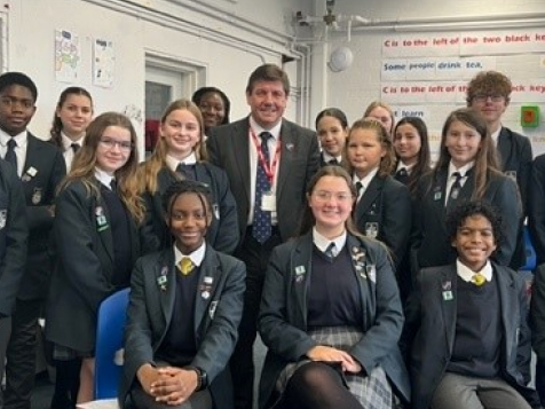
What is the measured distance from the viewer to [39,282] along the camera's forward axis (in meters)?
2.90

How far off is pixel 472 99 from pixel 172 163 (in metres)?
1.46

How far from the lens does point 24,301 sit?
2.86 meters

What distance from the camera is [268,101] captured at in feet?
9.53

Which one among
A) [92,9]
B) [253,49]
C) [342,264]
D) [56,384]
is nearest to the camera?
[342,264]

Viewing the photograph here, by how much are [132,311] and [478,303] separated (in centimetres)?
122

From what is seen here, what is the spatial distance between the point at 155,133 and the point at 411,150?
2152mm

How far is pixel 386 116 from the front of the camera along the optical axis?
391 cm

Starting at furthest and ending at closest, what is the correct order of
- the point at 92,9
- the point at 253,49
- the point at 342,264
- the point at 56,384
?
the point at 253,49 → the point at 92,9 → the point at 56,384 → the point at 342,264

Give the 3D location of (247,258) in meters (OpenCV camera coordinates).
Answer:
(-0.10, 0.23, 2.95)

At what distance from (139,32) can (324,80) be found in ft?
8.62

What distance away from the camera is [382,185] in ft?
9.52

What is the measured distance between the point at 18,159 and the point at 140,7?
1871 mm

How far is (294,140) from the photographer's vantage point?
2.97m

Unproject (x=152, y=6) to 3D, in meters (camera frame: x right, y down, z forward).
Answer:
(-0.81, -1.35, 4.68)

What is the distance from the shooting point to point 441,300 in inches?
96.3

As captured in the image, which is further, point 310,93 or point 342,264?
point 310,93

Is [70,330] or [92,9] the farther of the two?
[92,9]

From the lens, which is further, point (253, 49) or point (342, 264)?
point (253, 49)

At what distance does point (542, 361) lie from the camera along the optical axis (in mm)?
2433

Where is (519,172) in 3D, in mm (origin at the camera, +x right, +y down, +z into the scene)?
(1174, -152, 3214)

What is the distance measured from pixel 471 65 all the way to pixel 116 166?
4.42 meters

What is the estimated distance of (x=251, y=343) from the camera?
3.05m
